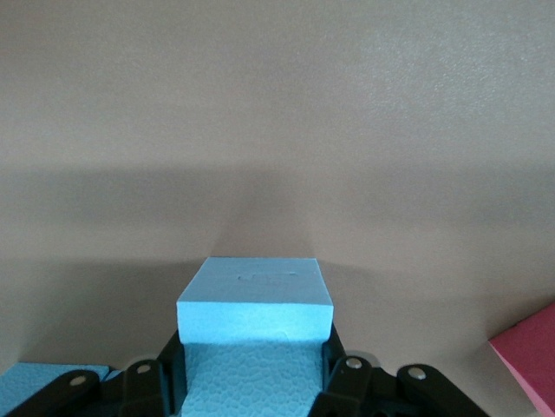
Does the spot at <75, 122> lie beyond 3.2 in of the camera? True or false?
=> True.
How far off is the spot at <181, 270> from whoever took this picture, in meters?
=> ~0.185 m.
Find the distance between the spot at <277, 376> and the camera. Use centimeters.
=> ~12.5 cm.
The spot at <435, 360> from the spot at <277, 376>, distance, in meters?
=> ~0.116 m.
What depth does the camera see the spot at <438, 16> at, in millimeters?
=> ~151 mm.
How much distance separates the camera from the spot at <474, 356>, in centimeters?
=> ~19.1 cm.
